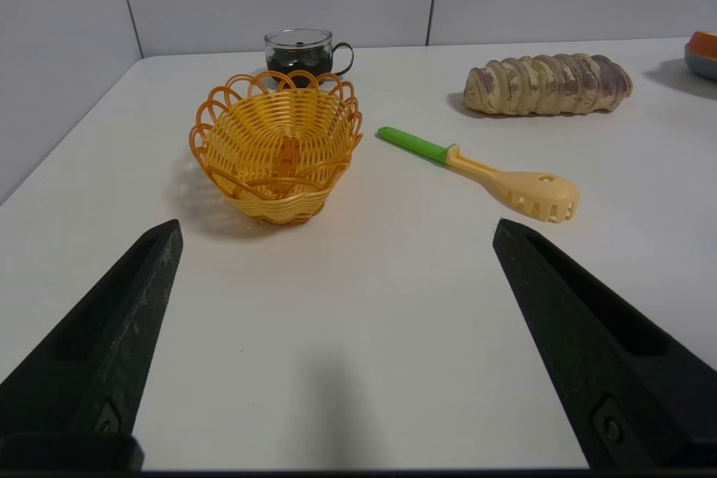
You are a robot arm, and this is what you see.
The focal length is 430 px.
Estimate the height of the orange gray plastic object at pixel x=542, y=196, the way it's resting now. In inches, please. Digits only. 0.8
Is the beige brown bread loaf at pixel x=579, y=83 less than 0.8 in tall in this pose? Nope.
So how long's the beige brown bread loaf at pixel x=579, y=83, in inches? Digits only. 5.9
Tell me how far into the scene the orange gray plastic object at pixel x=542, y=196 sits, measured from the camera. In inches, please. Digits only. 11.0
